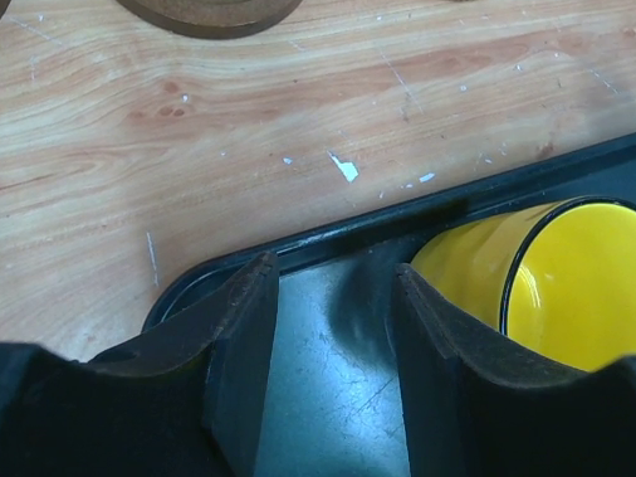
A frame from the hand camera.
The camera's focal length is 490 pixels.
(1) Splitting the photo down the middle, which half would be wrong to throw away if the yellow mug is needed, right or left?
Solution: right
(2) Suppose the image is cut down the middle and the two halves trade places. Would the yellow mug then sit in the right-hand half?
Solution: no
